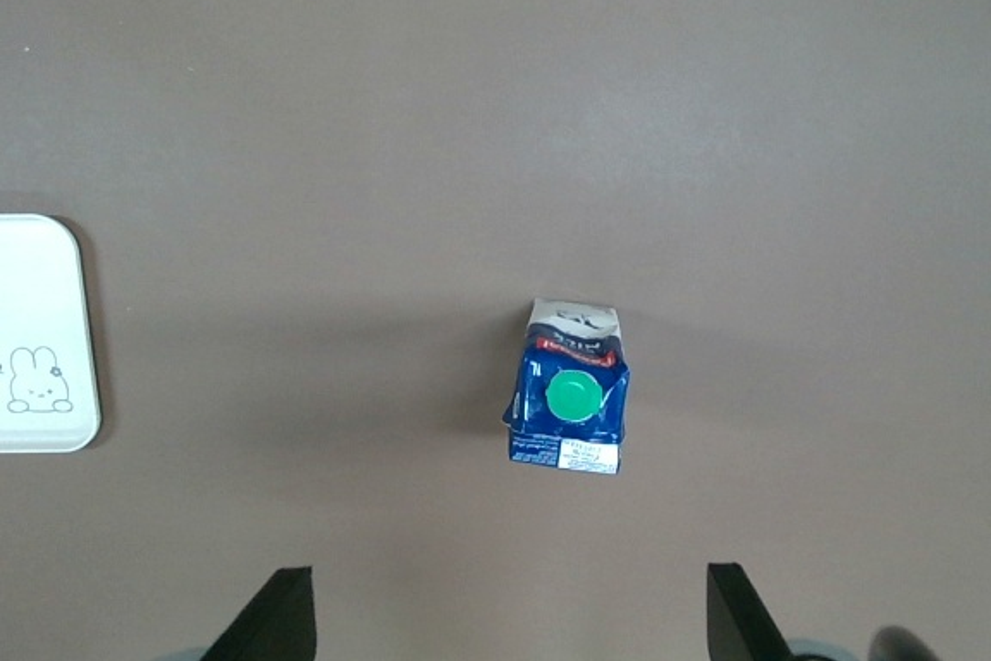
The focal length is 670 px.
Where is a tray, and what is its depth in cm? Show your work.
Location: (43, 331)
Edges: (51, 219), (51, 453)
Apparent size = 453 - 219 = 234 px
Physical size ~ 22.0 cm
Depth = focal length * physical size / apparent size = 670 * 22.0 / 234 = 63.0 cm
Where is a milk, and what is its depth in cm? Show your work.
Location: (570, 408)
Edges: (517, 381), (625, 393)
Apparent size = sqrt((625 - 517)**2 + (393 - 381)**2) = 109 px
Physical size ~ 6.9 cm
Depth = focal length * physical size / apparent size = 670 * 6.9 / 109 = 42.4 cm
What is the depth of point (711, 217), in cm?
59.7
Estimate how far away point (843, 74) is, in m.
0.57
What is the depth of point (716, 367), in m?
0.62
